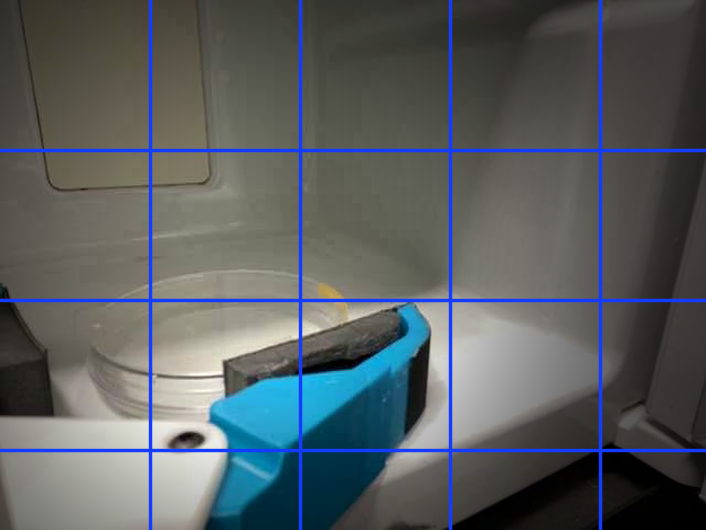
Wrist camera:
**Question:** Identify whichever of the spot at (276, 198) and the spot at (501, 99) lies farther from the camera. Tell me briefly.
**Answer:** The spot at (276, 198) is further.

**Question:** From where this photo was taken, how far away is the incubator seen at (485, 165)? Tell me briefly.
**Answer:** That's 0.227 meters.

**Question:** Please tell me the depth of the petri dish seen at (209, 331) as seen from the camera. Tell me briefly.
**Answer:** Depth: 0.213 meters.

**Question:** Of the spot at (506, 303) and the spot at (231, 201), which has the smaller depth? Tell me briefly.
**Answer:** Pretty sure it's the spot at (506, 303).

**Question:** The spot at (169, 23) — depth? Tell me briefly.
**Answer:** 0.325 meters or so.

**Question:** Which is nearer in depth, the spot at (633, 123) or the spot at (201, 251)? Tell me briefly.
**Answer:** the spot at (633, 123)

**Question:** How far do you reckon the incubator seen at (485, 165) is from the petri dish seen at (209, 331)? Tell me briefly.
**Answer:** Straight line: 0.144 meters.

